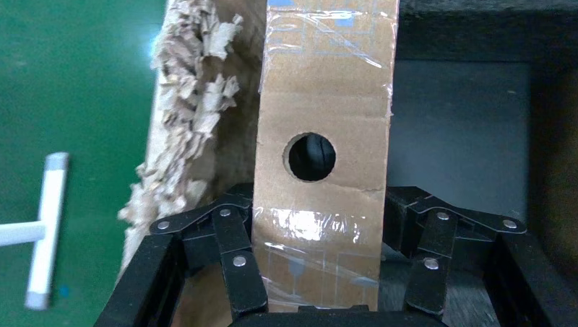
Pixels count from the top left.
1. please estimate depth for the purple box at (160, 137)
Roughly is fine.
This image doesn't seem to have a purple box in it.
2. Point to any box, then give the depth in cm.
(321, 96), 12 cm
